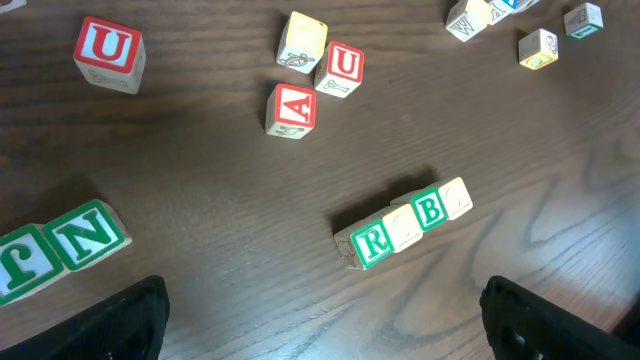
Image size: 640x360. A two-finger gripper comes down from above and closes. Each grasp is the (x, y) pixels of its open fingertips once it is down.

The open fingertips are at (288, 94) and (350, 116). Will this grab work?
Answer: No

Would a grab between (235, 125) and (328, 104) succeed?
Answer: Yes

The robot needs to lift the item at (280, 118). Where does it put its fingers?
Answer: [[239, 86], [329, 144]]

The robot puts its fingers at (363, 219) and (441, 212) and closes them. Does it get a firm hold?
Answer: No

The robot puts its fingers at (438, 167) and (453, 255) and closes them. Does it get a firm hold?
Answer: No

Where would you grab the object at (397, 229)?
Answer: [[386, 189], [411, 248]]

